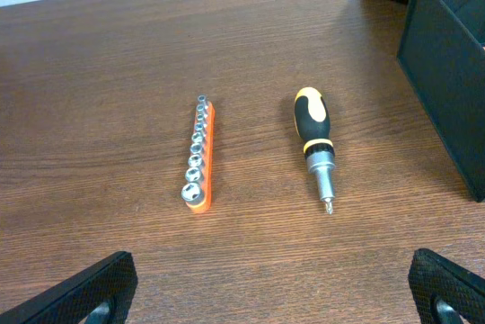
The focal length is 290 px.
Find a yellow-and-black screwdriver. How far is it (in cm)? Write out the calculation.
Pixel: (311, 112)
Edge pixels: (305, 153), (332, 147)
Apparent size = sqrt((332 - 305)**2 + (153 - 147)**2) = 28 px
True size ~ 2.2 cm
Depth = focal length * true size / apparent size = 290 * 2.2 / 28 = 22.8 cm
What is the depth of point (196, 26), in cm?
40.7
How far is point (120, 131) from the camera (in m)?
0.31
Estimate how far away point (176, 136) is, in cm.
29.3
